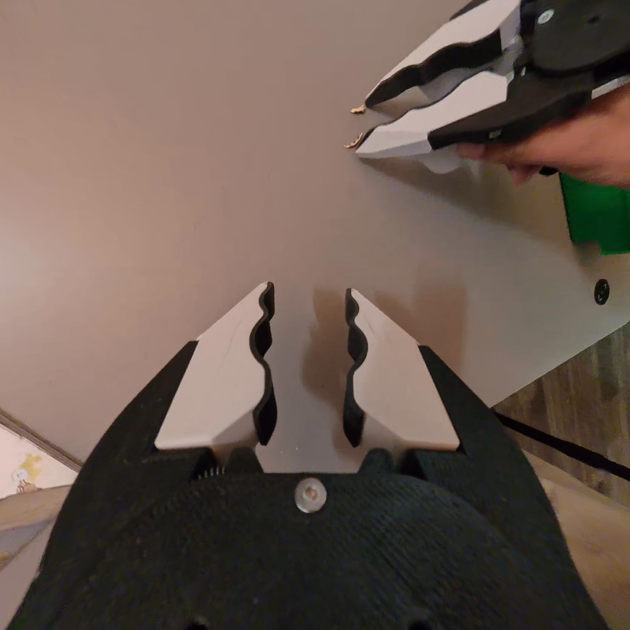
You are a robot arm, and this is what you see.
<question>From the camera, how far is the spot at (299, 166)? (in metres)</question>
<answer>around 0.206 m</answer>
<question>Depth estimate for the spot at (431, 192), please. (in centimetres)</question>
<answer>around 25.0 cm</answer>
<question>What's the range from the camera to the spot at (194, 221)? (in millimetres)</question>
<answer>around 184 mm</answer>
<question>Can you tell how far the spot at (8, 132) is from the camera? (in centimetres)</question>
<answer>around 14.9 cm</answer>
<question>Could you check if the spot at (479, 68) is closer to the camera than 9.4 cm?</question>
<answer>no</answer>
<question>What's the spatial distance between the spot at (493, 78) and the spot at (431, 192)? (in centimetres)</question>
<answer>around 10.5 cm</answer>
